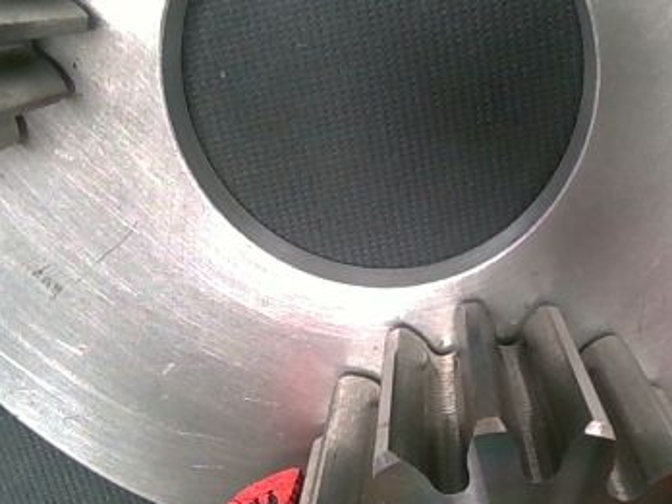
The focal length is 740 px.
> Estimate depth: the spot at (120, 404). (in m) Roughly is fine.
0.10 m.
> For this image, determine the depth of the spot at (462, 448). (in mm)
73 mm.
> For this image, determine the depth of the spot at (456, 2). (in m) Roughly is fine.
0.09 m.
